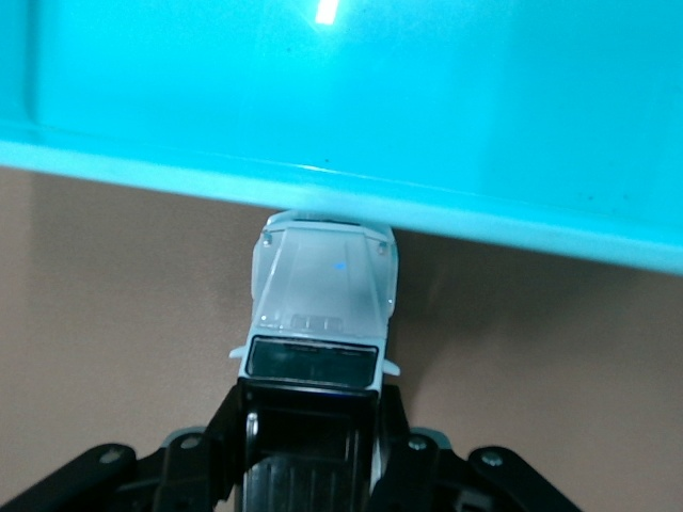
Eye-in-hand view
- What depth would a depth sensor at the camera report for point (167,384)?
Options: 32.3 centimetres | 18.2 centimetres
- 18.2 centimetres
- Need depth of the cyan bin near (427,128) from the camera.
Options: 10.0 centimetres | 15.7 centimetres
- 15.7 centimetres
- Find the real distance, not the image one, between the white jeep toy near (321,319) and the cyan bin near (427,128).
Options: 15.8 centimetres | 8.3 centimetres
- 8.3 centimetres
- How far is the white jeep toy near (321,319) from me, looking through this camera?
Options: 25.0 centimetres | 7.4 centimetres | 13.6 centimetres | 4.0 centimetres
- 13.6 centimetres
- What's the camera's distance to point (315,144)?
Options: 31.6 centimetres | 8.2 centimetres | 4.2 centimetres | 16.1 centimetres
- 16.1 centimetres
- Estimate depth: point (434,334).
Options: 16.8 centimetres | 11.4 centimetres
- 16.8 centimetres
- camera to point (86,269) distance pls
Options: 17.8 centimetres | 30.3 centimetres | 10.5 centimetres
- 17.8 centimetres
